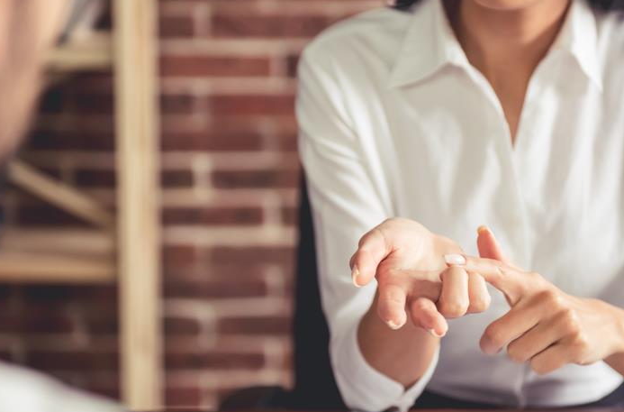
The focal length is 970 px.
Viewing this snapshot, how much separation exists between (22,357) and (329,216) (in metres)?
1.32

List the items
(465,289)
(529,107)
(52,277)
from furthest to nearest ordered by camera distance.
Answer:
(52,277), (529,107), (465,289)

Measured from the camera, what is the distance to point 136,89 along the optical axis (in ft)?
6.60

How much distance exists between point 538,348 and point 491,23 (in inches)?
21.1

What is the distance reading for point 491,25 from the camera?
1368 mm

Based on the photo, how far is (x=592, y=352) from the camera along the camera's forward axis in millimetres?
1033

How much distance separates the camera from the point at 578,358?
3.37ft

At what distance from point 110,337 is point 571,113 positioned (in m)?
1.36

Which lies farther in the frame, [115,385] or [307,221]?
[115,385]

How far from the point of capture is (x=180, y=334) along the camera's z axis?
2.29 metres

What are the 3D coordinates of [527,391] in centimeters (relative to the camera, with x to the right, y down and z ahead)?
(30, 26, 133)

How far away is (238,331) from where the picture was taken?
89.6 inches

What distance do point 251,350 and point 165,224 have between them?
0.36m

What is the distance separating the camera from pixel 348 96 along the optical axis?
4.47 ft

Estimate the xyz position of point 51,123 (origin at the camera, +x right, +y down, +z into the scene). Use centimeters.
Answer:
(-59, -19, 224)

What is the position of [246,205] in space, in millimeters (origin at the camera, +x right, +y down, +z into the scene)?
(-149, -2, 2222)

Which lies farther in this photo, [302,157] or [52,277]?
[52,277]

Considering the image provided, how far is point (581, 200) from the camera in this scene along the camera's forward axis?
1321 millimetres

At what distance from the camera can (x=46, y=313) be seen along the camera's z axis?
2324mm

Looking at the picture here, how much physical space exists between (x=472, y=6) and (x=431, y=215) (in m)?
0.31

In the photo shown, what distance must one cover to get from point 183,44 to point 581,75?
108cm

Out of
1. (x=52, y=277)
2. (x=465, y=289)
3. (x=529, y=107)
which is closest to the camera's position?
(x=465, y=289)
